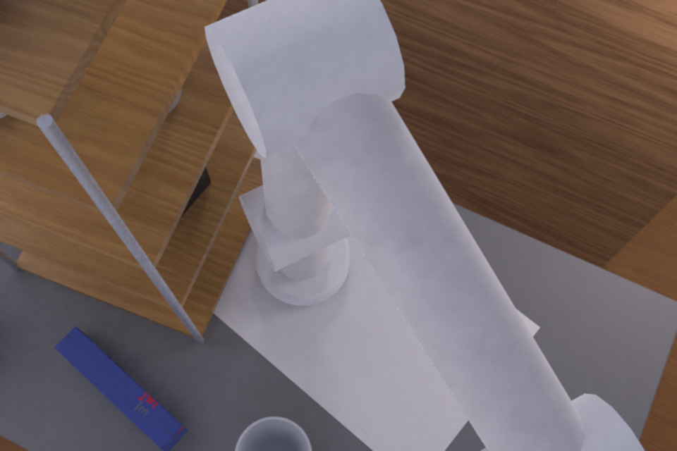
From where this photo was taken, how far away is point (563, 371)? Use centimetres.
105.7 cm
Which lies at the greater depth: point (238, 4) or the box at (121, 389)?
point (238, 4)
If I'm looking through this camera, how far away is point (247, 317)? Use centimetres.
107.9 cm
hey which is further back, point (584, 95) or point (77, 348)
point (584, 95)
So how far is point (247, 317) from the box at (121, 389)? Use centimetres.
18.3 cm
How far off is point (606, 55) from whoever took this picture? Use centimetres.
122.7 cm
